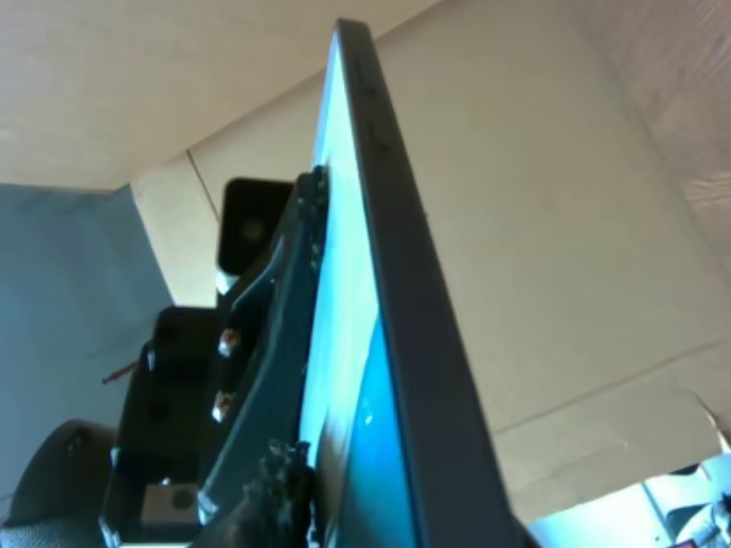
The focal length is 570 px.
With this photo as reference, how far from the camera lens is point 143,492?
0.156m

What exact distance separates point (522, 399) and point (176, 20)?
2.369ft

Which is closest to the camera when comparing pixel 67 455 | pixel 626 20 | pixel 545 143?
pixel 67 455

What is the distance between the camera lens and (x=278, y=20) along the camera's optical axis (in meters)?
0.601

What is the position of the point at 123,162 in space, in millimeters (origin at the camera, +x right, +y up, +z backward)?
(-318, 147, -755)

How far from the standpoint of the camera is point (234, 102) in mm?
736

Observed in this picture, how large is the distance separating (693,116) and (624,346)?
1.299 feet

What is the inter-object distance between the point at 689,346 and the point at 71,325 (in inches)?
109.12

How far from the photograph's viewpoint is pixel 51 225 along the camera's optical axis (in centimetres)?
297.8

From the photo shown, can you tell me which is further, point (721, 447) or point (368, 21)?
point (721, 447)

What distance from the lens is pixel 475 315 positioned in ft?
2.973

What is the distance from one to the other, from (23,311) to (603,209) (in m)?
2.687

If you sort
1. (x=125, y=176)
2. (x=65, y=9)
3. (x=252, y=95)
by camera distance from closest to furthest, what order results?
1. (x=65, y=9)
2. (x=252, y=95)
3. (x=125, y=176)

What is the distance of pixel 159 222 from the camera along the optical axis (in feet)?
3.002

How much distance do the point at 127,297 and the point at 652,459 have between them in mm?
2867

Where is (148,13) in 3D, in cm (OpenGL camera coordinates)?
(-19.1, 23.0, -50.1)

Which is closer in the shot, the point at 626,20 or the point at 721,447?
the point at 626,20

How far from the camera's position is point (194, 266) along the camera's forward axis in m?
0.918

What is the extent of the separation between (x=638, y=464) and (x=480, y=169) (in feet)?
1.748

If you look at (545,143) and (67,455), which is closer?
(67,455)

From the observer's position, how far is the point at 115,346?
117.26 inches

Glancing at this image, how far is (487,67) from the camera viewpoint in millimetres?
854

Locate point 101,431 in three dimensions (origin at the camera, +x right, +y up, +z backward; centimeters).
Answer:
(-10.8, -6.4, -23.5)
